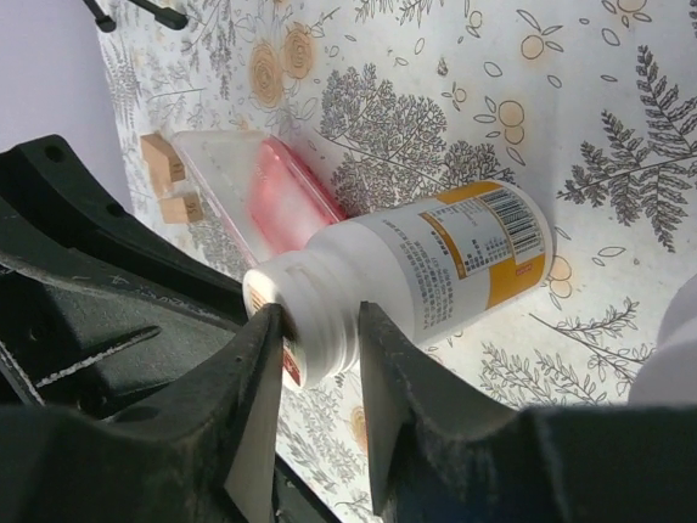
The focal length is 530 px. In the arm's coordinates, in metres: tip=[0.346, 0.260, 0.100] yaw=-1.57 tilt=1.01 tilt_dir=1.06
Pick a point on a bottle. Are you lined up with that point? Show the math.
Bottle: pixel (436, 258)
Where the gripper would land if it went straight down: (323, 310)
Offset right in the image ≈ 0.005 m
Offset up in the image ≈ 0.007 m
Image right, in the arm's axes = (cos(yaw), sin(yaw)) = (cos(-1.57), sin(-1.57)) = (0.001, -1.000)
Image up, in the arm's axes = (-sin(yaw), cos(yaw)) = (1.000, 0.001)
Move = offset right * image right + offset up * image up = 0.005 * (0.001, -1.000) + 0.007 * (1.000, 0.001) = (0.007, -0.005) m
New position = tip + move = (0.346, 0.260) + (0.007, -0.005) = (0.353, 0.255) m
Length of the move = sqrt(0.007^2 + (-0.005)^2) = 0.009 m
Lined up (within 0.02 m)? 0.009 < 0.02, so yes
